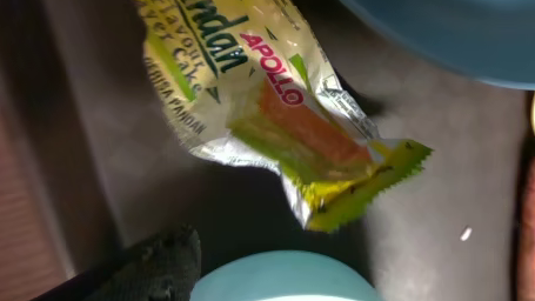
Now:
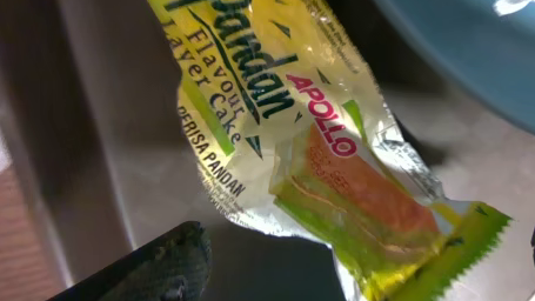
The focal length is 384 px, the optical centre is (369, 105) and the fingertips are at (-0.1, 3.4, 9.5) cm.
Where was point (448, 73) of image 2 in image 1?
[376, 28]
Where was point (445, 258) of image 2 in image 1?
[376, 179]
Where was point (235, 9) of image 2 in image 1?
out of view
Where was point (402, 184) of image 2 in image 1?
[343, 127]
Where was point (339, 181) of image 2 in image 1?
[288, 125]
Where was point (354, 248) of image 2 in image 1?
[299, 168]
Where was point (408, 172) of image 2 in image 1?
[348, 117]
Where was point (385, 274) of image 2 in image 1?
[323, 184]
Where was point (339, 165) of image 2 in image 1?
[288, 112]
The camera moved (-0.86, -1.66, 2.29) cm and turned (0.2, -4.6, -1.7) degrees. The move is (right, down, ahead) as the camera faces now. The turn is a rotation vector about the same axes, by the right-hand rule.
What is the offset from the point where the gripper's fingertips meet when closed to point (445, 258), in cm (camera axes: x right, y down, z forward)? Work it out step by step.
Match in image 1: (376, 179)
Lens distortion: small
Corrected for the turn = (376, 179) rotated by (-0.2, 4.6, 1.7) degrees = (405, 181)
Shift in y = 181 - 258 = -77 px
Pixels from centre = 181 - 105 = 76 px
Depth = (focal length · move down - pixels from centre · move ahead) / shift = (384 · (-1.66) - 76 · 2.29) / (-77) = (-637.44 - 174.04) / (-77) = -811.48 / (-77) = 10.5 cm
Right of the camera = (x - centre x) · depth / focal length = (445 - 369) · 10.5 / 384 = 2.1 cm
Down from the camera = (y - centre y) · depth / focal length = (258 - 105) · 10.5 / 384 = 4.2 cm
Offset = (right, down, depth) - fingertips = (2.1, 4.2, 10.5) - (-0.1, 3.4, 9.5) = (2.2, 0.8, 1.0) cm
Is that point where the fingertips would close? maybe
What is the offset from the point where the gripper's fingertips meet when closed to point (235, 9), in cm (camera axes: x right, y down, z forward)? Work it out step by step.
Match in image 1: out of view, so can't triangulate
Depth by eye ≈ 10.3 cm
Right of the camera = (x - centre x) · depth / focal length = (235 - 369) · 10.3 / 384 = -3.6 cm
Down from the camera = (y - centre y) · depth / focal length = (9 - 105) · 10.3 / 384 = -2.6 cm
Offset = (right, down, depth) - fingertips = (-3.6, -2.6, 10.3) - (-0.1, 3.4, 9.5) = (-3.5, -6.0, 0.8) cm
Is that point where the fingertips would close? no
